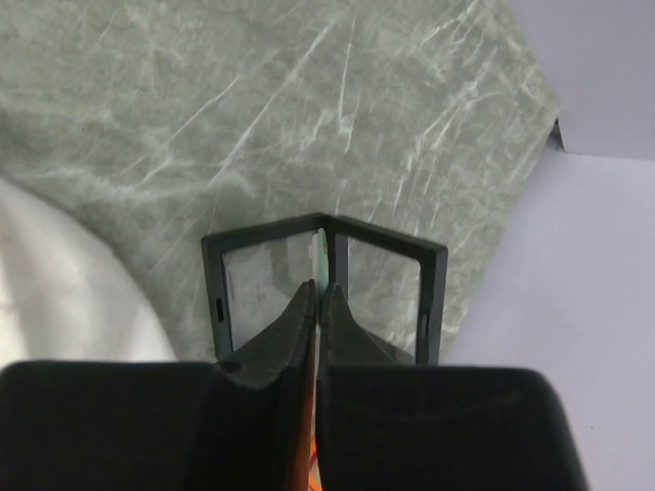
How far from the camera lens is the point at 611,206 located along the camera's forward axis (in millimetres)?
349

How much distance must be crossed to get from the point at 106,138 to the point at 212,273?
0.07 meters

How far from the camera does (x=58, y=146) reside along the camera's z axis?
142 millimetres

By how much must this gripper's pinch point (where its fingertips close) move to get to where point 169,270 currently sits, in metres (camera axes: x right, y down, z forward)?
(-0.069, -0.006, 0.030)

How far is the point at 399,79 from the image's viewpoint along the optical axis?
9.15 inches

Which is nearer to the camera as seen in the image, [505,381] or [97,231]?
[505,381]

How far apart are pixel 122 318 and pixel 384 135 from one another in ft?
0.55

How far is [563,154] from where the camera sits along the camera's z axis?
39.3cm

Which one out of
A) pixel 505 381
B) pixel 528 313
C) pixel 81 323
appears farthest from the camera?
pixel 528 313

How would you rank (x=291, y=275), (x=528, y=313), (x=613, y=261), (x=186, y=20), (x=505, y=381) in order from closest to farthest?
(x=505, y=381)
(x=186, y=20)
(x=291, y=275)
(x=613, y=261)
(x=528, y=313)

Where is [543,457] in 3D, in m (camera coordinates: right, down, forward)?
(0.015, 0.016, 0.029)

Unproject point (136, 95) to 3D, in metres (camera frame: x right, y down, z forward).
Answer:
(-0.076, -0.057, 0.153)

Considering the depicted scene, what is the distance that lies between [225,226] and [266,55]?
0.08 meters

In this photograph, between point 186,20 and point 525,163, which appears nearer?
point 186,20

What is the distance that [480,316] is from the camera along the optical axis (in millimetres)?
394

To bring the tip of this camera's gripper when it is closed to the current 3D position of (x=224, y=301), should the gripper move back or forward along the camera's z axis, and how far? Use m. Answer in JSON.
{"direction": "forward", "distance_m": 0.043}

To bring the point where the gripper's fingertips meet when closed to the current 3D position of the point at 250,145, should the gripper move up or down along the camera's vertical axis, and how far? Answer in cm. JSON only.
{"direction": "up", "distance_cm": 6.4}

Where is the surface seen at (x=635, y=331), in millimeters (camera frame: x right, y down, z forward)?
(231, 68, 307)

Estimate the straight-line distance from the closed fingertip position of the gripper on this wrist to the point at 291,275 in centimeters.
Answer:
7.2

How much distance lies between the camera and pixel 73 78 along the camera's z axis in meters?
0.14

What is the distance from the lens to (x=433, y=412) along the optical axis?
0.03m

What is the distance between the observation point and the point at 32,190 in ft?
0.46

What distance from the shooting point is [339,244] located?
0.710 feet

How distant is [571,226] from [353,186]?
244mm

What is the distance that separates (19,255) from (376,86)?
0.18 metres

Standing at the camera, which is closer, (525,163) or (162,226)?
(162,226)
